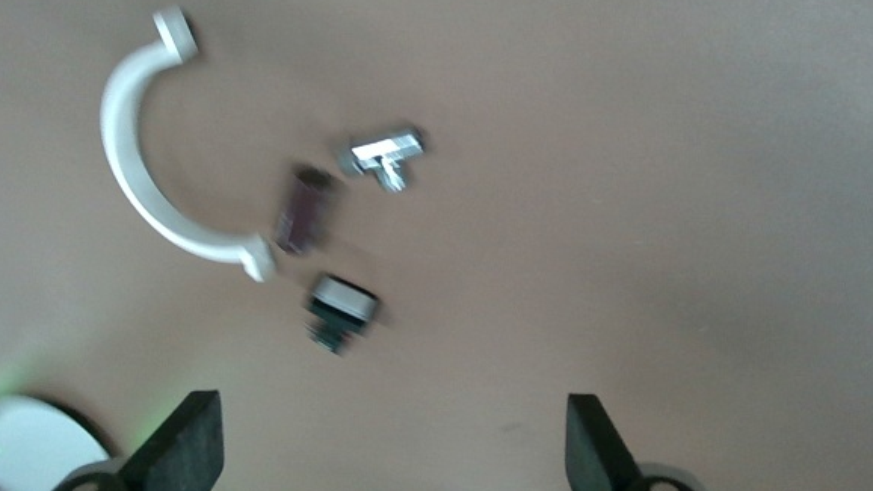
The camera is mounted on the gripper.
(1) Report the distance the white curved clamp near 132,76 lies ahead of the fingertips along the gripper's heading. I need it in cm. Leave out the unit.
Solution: 25.5
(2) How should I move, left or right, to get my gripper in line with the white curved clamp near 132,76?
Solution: left
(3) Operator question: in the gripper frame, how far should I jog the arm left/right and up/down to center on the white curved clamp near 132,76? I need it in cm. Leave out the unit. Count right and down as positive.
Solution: -19.9, -13.0
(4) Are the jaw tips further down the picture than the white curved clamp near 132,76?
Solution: yes
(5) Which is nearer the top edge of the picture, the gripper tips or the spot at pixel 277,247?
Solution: the spot at pixel 277,247
